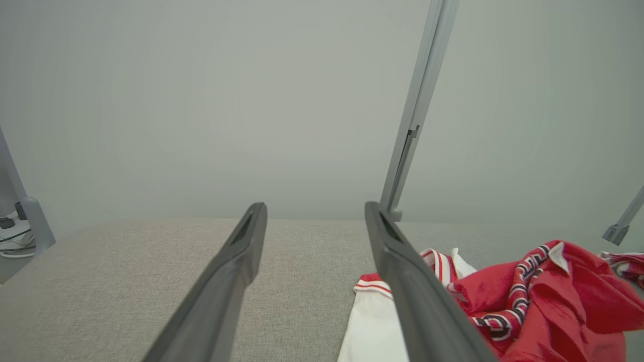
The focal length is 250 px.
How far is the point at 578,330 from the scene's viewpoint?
193 millimetres

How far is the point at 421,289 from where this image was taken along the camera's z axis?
67 mm

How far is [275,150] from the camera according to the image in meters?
0.647

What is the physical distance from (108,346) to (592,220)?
143.7cm

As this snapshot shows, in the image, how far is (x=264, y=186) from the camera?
2.256ft

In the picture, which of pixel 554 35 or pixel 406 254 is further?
pixel 554 35

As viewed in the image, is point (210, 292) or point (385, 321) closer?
point (210, 292)

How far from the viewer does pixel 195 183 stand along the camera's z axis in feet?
2.154

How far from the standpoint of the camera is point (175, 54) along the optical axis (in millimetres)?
521

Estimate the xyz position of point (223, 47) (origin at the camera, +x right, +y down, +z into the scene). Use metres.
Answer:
(-0.214, -0.317, 0.529)

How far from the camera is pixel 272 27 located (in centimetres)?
52.6

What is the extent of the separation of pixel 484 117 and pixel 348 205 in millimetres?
460

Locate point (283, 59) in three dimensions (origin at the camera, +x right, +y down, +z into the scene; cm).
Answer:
(-8.9, -30.3, 55.6)

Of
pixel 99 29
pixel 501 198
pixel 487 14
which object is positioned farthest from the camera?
pixel 501 198

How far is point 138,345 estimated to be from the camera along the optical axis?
0.695 ft

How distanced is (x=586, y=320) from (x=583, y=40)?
2.587ft

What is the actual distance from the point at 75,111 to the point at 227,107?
1.124 feet

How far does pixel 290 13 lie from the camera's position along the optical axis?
518 mm

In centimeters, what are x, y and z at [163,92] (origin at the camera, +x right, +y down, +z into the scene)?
(-36.1, -22.9, 55.1)

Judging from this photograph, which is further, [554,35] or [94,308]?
[554,35]

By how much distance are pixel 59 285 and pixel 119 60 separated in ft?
1.575

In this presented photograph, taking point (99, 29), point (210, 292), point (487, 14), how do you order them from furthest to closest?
point (487, 14) → point (99, 29) → point (210, 292)

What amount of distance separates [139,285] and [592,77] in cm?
114.3
